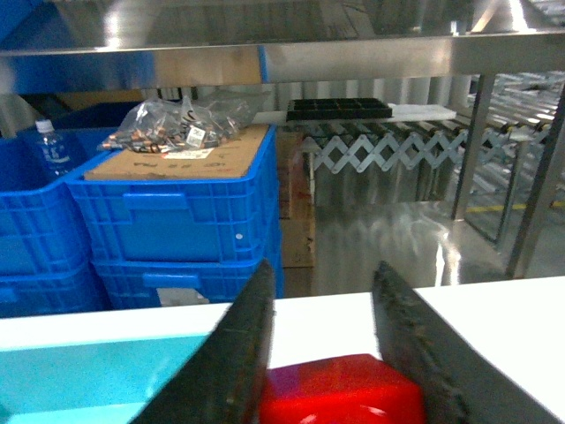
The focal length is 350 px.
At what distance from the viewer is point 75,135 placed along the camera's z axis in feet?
2.988

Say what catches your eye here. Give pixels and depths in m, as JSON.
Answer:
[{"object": "blue box", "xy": [87, 374], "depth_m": 0.409}, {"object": "red block", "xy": [340, 389], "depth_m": 0.069}]

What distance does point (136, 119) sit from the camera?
0.752m

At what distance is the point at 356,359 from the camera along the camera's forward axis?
0.267 ft

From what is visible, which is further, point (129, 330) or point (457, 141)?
point (457, 141)

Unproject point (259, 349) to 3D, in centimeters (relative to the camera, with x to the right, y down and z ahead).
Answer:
(-0.6, 2.6, 7.2)

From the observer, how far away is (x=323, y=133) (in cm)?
152.8

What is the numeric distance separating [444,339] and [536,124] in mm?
1868

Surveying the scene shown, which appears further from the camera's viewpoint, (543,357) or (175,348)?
(543,357)

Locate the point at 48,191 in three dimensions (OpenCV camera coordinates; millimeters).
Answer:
(-380, -45, 560)

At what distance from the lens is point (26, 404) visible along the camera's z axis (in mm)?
421

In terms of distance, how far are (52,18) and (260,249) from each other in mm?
849

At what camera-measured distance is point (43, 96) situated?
1307 millimetres

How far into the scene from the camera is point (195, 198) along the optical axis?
0.575 meters

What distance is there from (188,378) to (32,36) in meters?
1.073

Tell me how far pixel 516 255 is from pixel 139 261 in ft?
3.345

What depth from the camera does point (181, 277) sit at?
63.5 centimetres

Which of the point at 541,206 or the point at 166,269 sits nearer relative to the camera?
the point at 166,269
